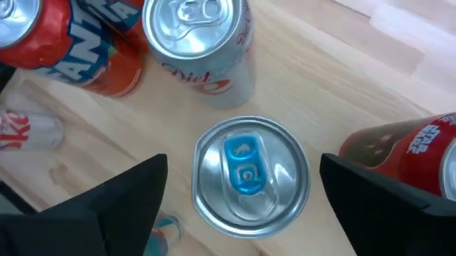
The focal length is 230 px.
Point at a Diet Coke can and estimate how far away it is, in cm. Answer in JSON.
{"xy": [201, 43], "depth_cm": 11.8}
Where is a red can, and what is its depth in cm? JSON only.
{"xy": [409, 160], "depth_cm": 11.3}
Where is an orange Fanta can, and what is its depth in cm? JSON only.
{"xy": [75, 43], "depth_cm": 15.7}
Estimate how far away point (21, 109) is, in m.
0.445
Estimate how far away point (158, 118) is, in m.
0.248
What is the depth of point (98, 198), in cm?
6.4
